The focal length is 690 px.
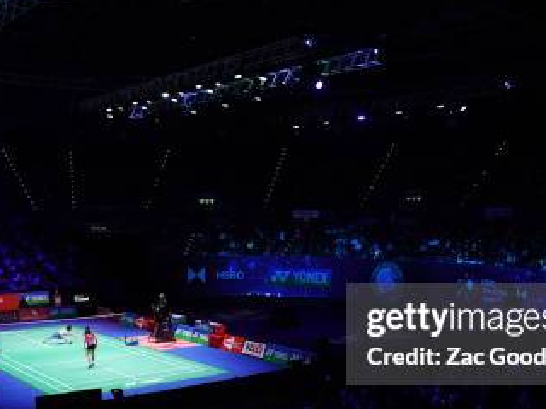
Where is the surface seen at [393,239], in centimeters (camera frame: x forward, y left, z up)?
(3630, -627, -184)

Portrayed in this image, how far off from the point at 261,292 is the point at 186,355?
432 inches

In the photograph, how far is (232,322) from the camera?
3092 centimetres

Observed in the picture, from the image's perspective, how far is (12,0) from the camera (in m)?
14.3

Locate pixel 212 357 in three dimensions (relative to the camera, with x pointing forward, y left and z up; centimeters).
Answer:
(2475, 219, -551)

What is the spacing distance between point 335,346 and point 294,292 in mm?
15050

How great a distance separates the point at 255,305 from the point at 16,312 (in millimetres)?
11778

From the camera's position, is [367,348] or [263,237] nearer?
[367,348]

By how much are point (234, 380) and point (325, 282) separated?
17.7m

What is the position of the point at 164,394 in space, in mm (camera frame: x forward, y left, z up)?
(15924, 2522, -4429)

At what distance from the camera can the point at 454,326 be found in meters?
20.1

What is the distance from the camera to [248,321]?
103ft

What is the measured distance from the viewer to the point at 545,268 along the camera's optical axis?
27995 mm

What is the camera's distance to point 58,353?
81.1ft

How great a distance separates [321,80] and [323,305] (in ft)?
55.6

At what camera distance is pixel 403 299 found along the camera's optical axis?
89.4 ft

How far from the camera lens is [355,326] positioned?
26.0 m

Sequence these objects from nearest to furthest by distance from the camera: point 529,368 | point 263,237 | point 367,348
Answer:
point 529,368 → point 367,348 → point 263,237

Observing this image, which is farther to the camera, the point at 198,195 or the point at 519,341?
the point at 198,195

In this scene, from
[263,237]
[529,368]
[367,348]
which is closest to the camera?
[529,368]

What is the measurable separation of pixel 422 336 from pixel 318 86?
303 inches

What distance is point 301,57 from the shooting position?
1571 centimetres
